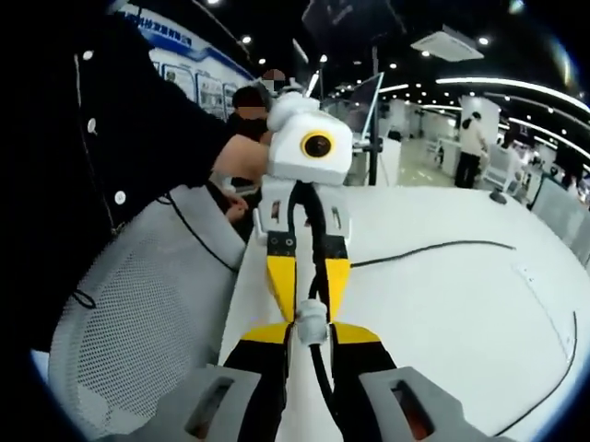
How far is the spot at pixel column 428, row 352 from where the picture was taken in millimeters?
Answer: 163
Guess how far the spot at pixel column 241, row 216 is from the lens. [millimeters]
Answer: 899
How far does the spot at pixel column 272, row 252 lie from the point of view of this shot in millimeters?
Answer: 152
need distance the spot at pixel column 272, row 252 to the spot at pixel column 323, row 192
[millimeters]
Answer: 81
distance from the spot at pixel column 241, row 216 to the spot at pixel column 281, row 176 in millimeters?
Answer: 769
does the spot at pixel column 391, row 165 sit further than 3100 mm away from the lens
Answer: No.
